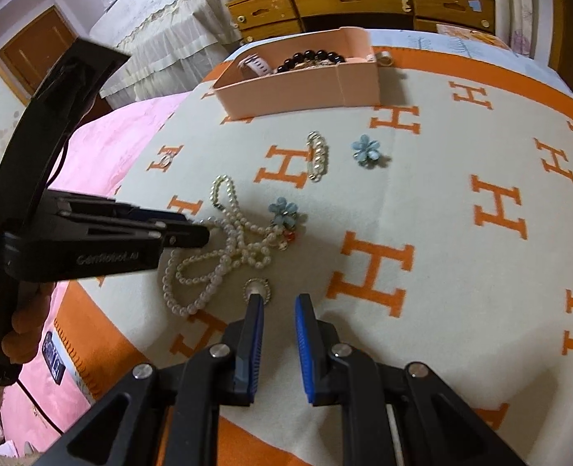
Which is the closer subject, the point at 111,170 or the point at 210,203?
the point at 210,203

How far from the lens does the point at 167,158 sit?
0.917 ft

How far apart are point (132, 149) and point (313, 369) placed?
79.7 cm

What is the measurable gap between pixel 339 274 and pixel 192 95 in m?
0.38

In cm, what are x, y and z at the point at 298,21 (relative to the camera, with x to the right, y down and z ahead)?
(6.1, -94.5, 84.3)

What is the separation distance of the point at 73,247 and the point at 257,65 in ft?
0.80

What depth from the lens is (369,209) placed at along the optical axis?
16.4 cm

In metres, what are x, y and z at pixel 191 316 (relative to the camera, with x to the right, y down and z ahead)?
(-0.067, 0.060, 0.165)

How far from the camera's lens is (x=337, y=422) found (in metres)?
0.11

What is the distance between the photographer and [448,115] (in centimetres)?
18.4

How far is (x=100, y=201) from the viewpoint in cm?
15.0

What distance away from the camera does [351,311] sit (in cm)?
13.6

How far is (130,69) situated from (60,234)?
76.12 inches

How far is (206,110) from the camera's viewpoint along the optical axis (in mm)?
312

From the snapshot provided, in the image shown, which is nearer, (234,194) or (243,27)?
(234,194)

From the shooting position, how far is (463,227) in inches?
5.36

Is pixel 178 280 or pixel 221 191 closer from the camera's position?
pixel 178 280
